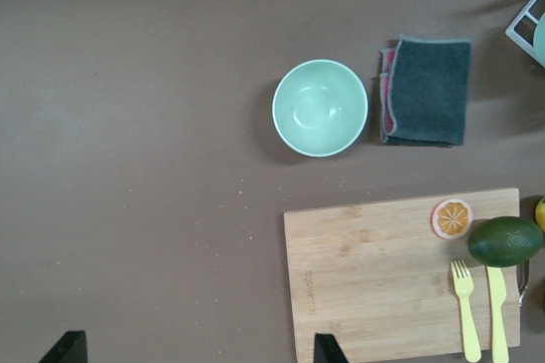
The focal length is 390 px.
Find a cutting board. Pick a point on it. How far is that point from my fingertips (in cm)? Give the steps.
Where the fingertips would meet: pixel (204, 342), depth ≈ 16.4 cm
Cutting board: pixel (372, 280), depth ≈ 55.4 cm
Forward = object depth - fingertip depth = 55.4 - 16.4 = 39.0 cm
Right of the fingertips ≈ 21.6 cm
Down from the fingertips ≈ 5.3 cm
Distance = sqrt(forward^2 + right^2 + down^2) = sqrt(39.0^2 + 21.6^2 + 5.3^2) = 44.9 cm
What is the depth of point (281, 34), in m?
0.525
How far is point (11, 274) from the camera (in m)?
0.580
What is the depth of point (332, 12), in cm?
52.0
